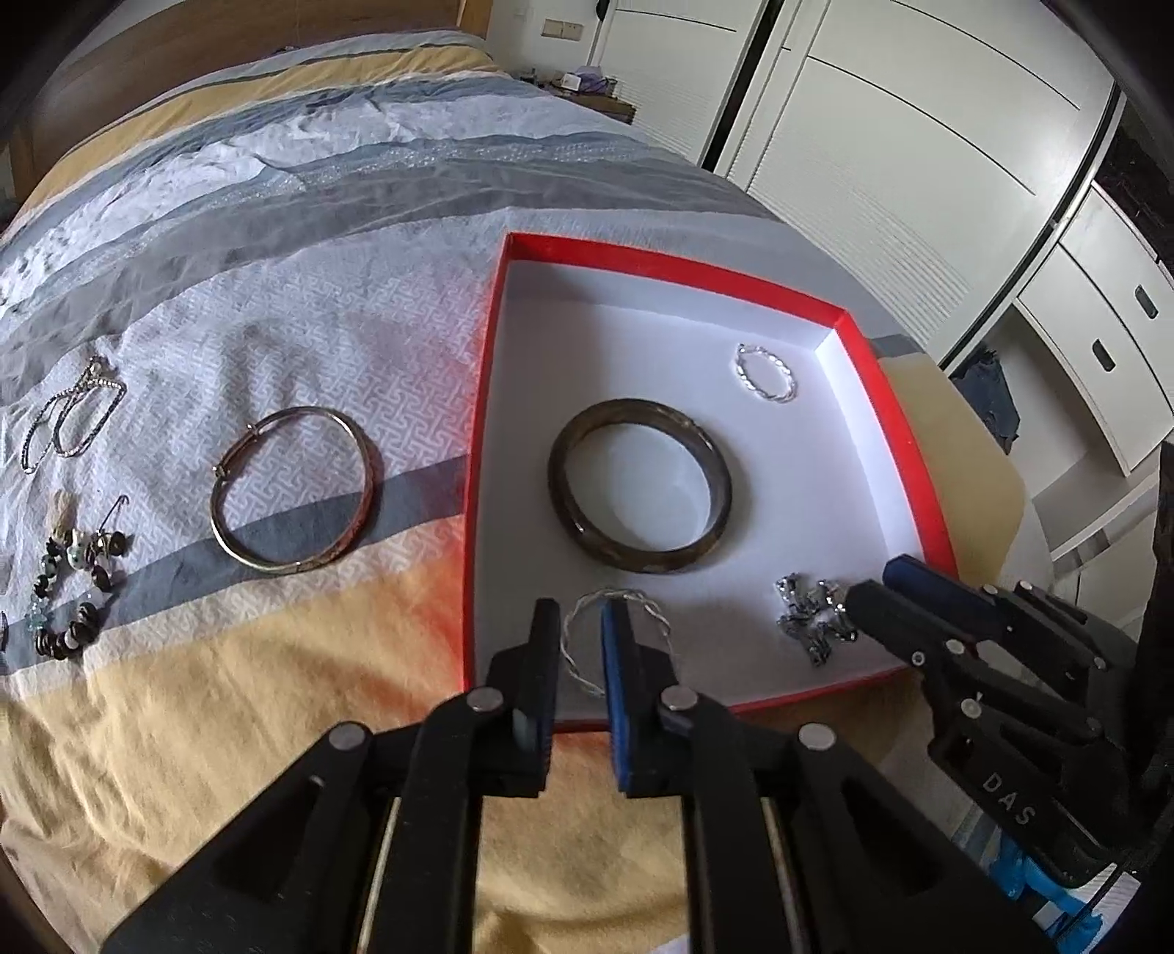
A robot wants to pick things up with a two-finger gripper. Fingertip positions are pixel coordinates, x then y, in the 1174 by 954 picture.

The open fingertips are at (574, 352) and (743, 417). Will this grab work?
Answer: No

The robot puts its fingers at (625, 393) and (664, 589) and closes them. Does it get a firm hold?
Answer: Yes

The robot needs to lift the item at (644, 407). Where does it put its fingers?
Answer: [[547, 419], [735, 544]]

